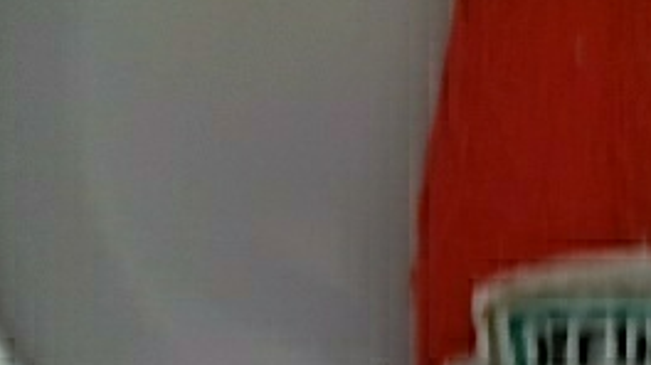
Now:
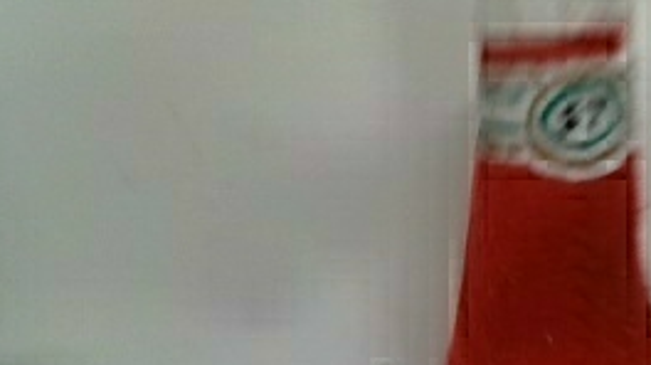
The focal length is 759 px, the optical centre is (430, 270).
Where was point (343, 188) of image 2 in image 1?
out of view
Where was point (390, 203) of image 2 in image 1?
out of view
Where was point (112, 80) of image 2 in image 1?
out of view
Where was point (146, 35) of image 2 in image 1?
out of view
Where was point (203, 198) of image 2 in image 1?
out of view
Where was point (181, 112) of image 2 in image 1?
out of view
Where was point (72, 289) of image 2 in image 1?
out of view
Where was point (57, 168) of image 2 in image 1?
out of view
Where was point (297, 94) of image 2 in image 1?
out of view
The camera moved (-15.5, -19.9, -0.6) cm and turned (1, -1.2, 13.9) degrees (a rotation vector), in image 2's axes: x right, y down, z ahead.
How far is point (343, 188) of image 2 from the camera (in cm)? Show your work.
Same point in image 1: out of view, so can't triangulate
Depth: about 22.3 cm
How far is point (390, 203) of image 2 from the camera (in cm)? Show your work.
Same point in image 1: out of view, so can't triangulate
Depth: about 22.3 cm
